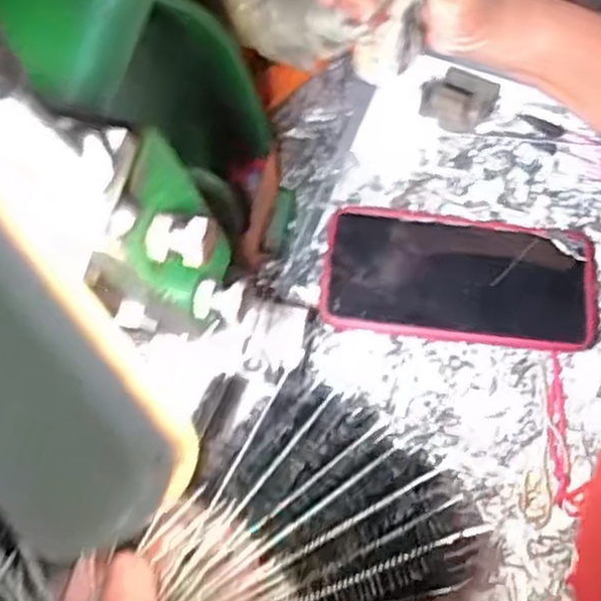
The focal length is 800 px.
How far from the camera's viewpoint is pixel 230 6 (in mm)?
419

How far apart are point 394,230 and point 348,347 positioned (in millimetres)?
76

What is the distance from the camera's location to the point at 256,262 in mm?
447

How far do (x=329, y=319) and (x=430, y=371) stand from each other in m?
0.066

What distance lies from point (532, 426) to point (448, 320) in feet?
0.261

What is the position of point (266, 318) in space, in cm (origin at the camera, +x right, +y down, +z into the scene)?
(-1.4, 0.9, 41.9)

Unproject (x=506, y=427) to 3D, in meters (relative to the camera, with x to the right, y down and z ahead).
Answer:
(0.122, 0.075, 0.453)

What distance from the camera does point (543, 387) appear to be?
1.497 ft

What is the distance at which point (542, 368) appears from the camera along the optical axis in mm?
457

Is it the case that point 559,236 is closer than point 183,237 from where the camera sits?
No

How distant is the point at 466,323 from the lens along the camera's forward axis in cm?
45.2

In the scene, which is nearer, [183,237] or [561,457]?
[183,237]

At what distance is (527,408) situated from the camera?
0.454 meters

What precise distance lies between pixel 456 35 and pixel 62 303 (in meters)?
0.285

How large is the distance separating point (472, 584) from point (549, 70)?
0.908 feet

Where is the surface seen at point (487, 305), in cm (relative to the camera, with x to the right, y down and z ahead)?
(11.1, 0.3, 45.6)

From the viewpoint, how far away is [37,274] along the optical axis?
0.133m

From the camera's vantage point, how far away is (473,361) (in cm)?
46.2

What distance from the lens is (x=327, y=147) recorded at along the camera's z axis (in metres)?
0.529

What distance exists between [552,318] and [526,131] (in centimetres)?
13.5
